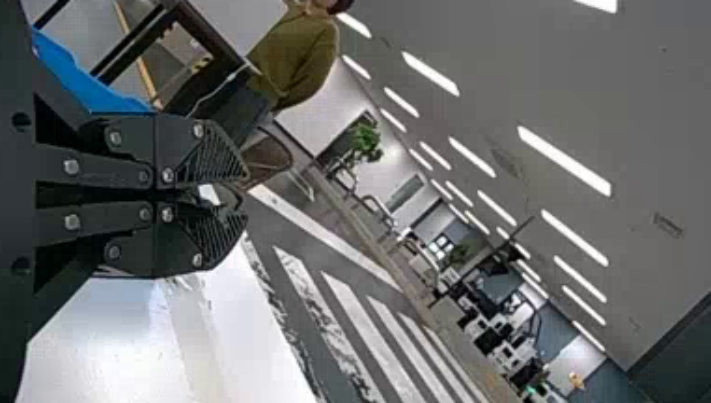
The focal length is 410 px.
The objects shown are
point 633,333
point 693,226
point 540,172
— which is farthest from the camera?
point 633,333

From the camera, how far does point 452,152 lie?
7139 millimetres

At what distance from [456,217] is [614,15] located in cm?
609.5

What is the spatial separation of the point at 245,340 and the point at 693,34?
273.2 centimetres

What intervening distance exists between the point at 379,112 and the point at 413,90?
1.245 meters

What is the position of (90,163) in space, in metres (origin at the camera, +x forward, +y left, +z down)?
(0.126, 0.080, -0.012)

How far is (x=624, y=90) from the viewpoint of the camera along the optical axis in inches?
110.90

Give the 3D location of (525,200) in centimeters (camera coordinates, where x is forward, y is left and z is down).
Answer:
(643.9, -275.5, -1.4)

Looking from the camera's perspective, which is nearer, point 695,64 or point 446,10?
point 695,64

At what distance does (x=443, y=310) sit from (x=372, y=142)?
9.777ft

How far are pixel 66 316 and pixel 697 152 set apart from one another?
353.5cm

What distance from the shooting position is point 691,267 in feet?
12.799

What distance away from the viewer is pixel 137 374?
1.140 ft

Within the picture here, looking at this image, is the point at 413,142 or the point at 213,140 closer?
the point at 213,140

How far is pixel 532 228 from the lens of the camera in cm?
705.3

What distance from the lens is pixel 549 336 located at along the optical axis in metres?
7.329

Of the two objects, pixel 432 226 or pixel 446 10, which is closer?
pixel 446 10

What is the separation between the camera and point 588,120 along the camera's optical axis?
11.374 ft

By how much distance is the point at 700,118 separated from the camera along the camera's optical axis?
244.6 cm

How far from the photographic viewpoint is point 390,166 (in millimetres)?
8055

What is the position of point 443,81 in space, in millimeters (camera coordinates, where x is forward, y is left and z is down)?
(5578, -1231, -1686)

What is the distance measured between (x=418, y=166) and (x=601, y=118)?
5.100 meters

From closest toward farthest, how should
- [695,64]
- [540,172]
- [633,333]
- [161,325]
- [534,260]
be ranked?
[161,325] < [695,64] < [540,172] < [633,333] < [534,260]
